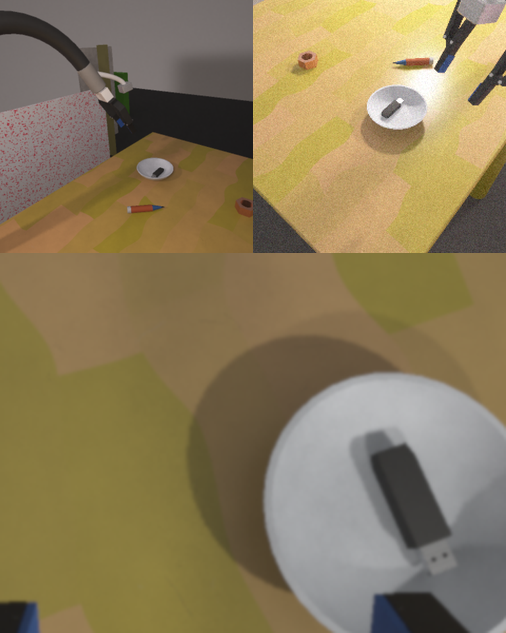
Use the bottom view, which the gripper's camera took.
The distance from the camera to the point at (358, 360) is 0.28 m.
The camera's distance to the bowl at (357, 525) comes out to 0.26 m.
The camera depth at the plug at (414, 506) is 0.25 m.
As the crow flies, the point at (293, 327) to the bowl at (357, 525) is 0.09 m.
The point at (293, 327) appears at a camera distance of 0.28 m.
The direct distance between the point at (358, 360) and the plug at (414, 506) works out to 0.07 m.
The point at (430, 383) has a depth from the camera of 0.26 m.
